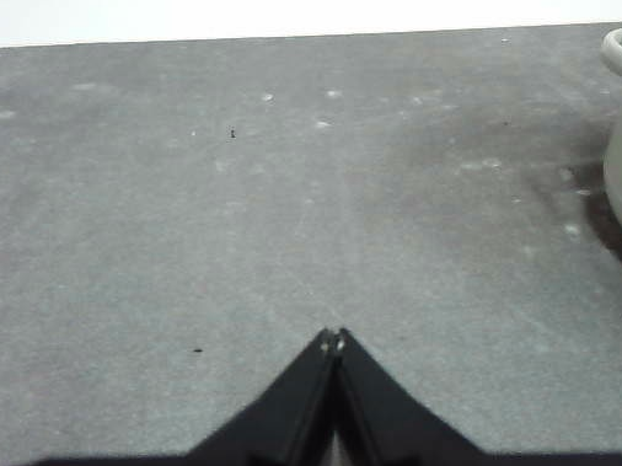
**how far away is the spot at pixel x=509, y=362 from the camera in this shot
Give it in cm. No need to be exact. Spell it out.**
Twenty-six centimetres

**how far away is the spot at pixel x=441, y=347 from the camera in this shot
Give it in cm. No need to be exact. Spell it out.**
Twenty-seven centimetres

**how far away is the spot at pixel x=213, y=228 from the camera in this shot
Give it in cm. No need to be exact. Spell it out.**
Thirty-six centimetres

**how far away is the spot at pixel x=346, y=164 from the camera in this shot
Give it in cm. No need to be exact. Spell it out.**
Forty-three centimetres

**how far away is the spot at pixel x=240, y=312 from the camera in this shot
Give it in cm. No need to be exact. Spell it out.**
Thirty centimetres

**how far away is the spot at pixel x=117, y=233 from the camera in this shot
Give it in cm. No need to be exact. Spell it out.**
Thirty-six centimetres

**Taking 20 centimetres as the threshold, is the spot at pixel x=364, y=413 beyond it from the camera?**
No

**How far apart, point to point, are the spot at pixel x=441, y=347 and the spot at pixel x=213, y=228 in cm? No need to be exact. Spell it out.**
Seventeen centimetres

